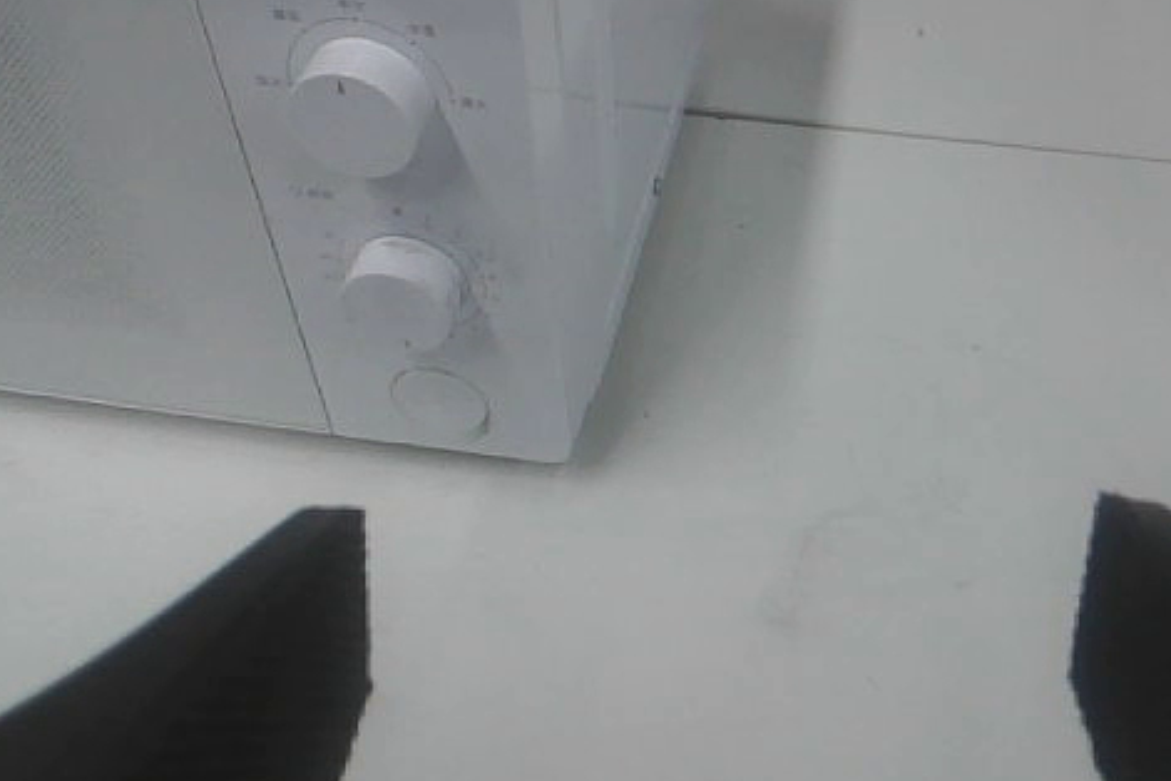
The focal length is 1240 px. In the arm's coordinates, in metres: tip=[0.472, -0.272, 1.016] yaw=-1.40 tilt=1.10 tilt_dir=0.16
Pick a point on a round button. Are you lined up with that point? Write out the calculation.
Round button: pixel (361, 105)
Going straight down, the gripper lands: below the picture
Offset right in the picture ≈ -0.090 m
Offset up in the picture ≈ 0.200 m
Picture right, in the arm's axes = (cos(yaw), sin(yaw)) = (cos(-1.40), sin(-1.40)) = (0.170, -0.985)
Picture up, in the arm's axes = (-sin(yaw), cos(yaw)) = (0.985, 0.170)
Move = offset right · picture right + offset up · picture up = -0.090 · (0.170, -0.985) + 0.200 · (0.985, 0.170) = (0.182, 0.123) m
Goal = tip + move = (0.472, -0.272) + (0.182, 0.123) = (0.654, -0.149) m
Length of the move = √(0.182² + 0.123²) = 0.220 m
Lined up (within 0.02 m)? 0.220 ≥ 0.02, so no
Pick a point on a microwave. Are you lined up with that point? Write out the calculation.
Microwave: pixel (316, 8)
Going straight down, the gripper lands: below the picture
Offset right in the picture ≈ -0.103 m
Offset up in the picture ≈ 0.221 m
Picture right, in the arm's axes = (cos(yaw), sin(yaw)) = (cos(-1.40), sin(-1.40)) = (0.170, -0.985)
Picture up, in the arm's axes = (-sin(yaw), cos(yaw)) = (0.985, 0.170)
Move = offset right · picture right + offset up · picture up = -0.103 · (0.170, -0.985) + 0.221 · (0.985, 0.170) = (0.200, 0.139) m
Goal = tip + move = (0.472, -0.272) + (0.200, 0.139) = (0.672, -0.133) m
Length of the move = √(0.200² + 0.139²) = 0.244 m
Lined up (within 0.02 m)? 0.244 ≥ 0.02, so no
